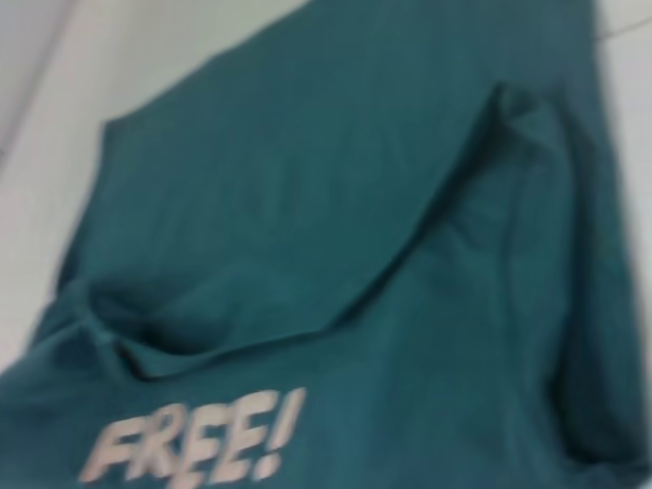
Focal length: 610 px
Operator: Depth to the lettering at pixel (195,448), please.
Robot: 15.2 inches
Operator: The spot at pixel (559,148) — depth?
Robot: 12.6 inches
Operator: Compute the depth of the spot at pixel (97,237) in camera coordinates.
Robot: 24.3 inches
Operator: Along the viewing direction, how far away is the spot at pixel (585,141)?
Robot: 12.4 inches
